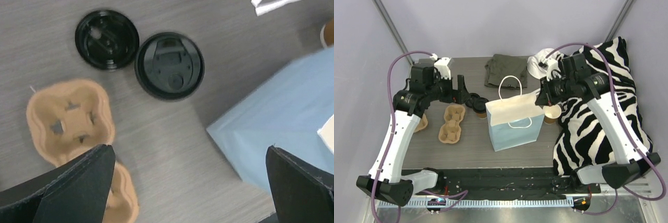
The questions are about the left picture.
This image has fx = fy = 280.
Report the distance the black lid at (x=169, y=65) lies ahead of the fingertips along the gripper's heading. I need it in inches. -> Around 7.2 in forward.
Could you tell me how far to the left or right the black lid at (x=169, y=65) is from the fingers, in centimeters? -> 2.8 cm to the left, roughly.
